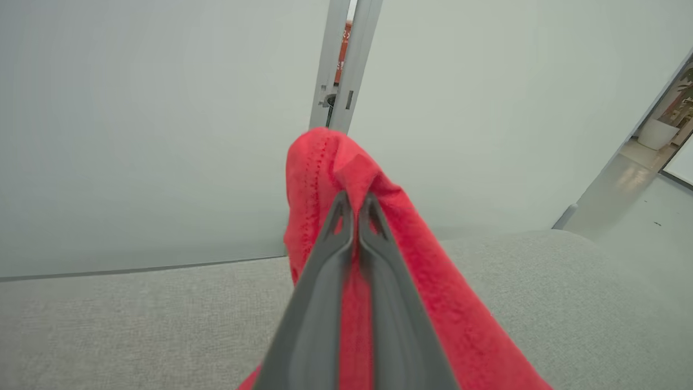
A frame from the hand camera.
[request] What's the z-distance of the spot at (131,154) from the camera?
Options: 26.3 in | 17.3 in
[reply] 17.3 in
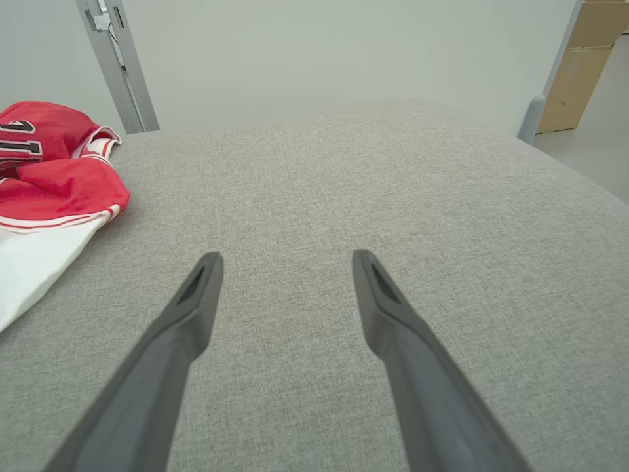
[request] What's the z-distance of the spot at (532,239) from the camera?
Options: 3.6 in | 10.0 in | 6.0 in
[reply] 10.0 in
